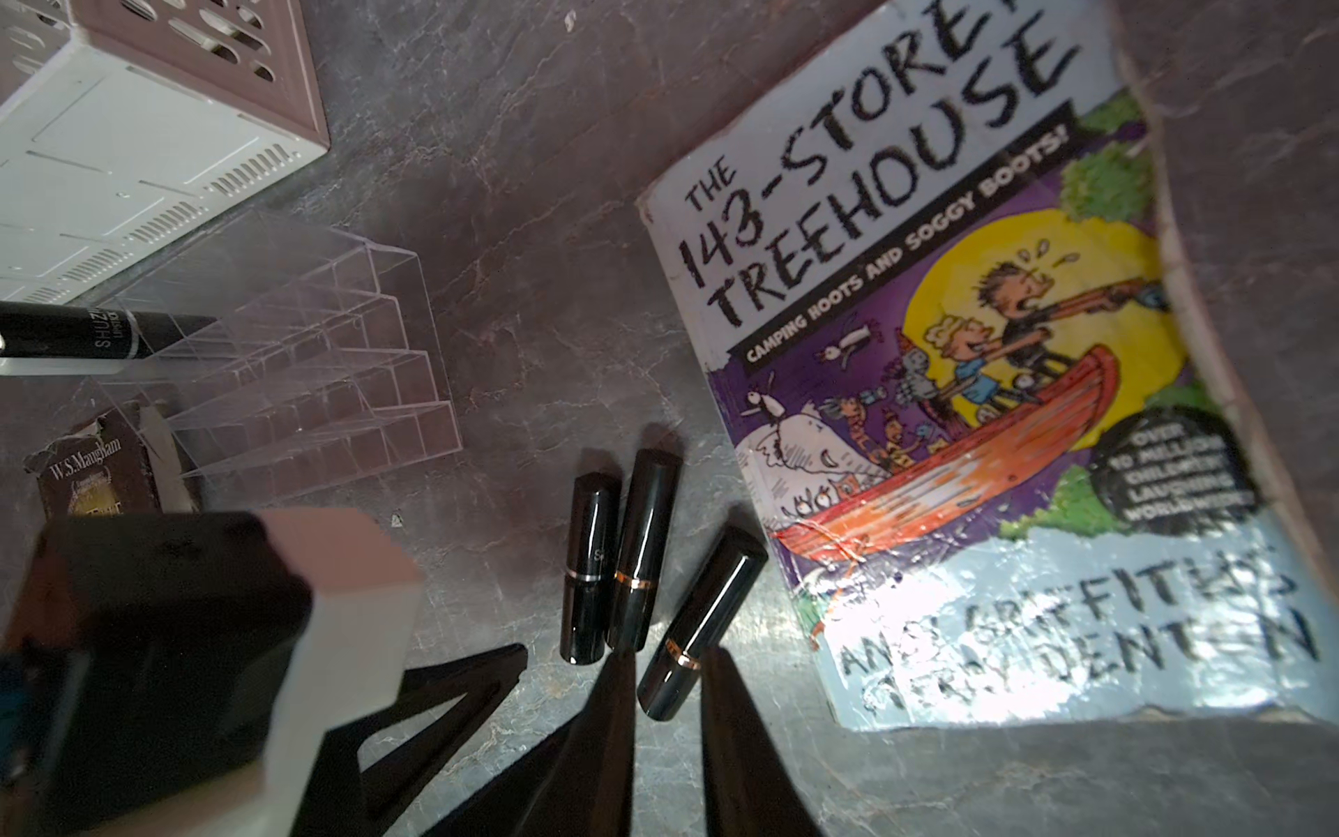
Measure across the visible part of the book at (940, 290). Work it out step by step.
Physical size ≈ 19.5 cm
Opposite edges: (841, 36), (1108, 717)
Size in the image = √((1108 − 841)² + (717 − 36)²) = 731 px
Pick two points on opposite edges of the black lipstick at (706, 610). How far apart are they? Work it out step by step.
Physical size ≈ 8.4 cm
Opposite edges: (647, 714), (750, 535)
Size in the image = √((750 − 647)² + (714 − 535)²) = 207 px
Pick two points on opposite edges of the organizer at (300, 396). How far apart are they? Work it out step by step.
Physical size ≈ 15.5 cm
Opposite edges: (226, 224), (303, 493)
Size in the image = √((303 − 226)² + (493 − 224)²) = 280 px
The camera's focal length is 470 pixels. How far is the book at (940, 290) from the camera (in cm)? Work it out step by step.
Depth = focal length × physical size ÷ size in the image = 470 × 19.5 ÷ 731 = 12.5 cm
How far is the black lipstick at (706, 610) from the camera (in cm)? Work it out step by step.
Depth = focal length × physical size ÷ size in the image = 470 × 8.4 ÷ 207 = 19.1 cm
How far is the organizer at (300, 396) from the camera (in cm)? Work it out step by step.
Depth = focal length × physical size ÷ size in the image = 470 × 15.5 ÷ 280 = 26.0 cm
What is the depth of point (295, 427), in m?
0.273
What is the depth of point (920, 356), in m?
0.141
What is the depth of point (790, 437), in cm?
16.2
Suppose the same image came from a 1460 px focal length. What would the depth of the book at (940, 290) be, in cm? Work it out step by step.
Depth = focal length × physical size ÷ size in the image = 1460 × 19.5 ÷ 731 = 38.9 cm
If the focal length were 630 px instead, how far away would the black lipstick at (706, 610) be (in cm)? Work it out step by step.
Depth = focal length × physical size ÷ size in the image = 630 × 8.4 ÷ 207 = 25.6 cm
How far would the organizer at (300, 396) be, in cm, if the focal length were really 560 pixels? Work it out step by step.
Depth = focal length × physical size ÷ size in the image = 560 × 15.5 ÷ 280 = 31.0 cm
